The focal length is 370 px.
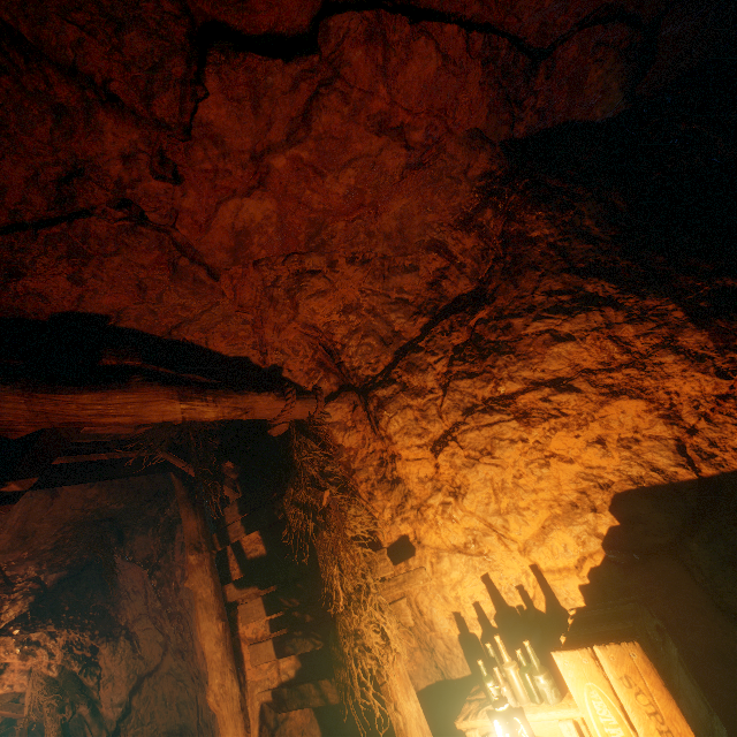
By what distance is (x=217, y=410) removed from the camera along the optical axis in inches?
127

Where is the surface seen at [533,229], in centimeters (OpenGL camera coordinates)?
(140, 117, -311)

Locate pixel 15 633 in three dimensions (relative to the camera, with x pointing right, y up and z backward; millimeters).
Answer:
(-6274, -4719, -6551)

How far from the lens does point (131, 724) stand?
6910 millimetres

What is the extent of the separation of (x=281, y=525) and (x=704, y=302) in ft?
16.6

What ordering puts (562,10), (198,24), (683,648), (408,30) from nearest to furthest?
(198,24) < (408,30) < (562,10) < (683,648)

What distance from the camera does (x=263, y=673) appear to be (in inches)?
188

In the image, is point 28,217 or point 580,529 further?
point 580,529

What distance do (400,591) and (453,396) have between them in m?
2.05

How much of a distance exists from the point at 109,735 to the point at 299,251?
406 inches

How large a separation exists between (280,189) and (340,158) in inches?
18.4

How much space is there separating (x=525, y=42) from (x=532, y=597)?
452 cm

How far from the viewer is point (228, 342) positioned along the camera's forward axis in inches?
145

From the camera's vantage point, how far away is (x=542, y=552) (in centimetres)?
348

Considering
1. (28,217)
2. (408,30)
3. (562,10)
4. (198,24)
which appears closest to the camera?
(198,24)

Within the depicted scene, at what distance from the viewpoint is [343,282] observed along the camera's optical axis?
3525 millimetres

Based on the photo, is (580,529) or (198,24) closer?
(198,24)

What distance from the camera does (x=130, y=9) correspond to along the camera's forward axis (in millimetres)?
1484

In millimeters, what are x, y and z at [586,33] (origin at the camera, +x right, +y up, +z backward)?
(1426, 2186, -2408)

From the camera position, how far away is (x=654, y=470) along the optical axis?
2.89m

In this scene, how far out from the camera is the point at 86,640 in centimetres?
733

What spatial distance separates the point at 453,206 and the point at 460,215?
12 centimetres

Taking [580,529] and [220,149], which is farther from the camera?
[580,529]
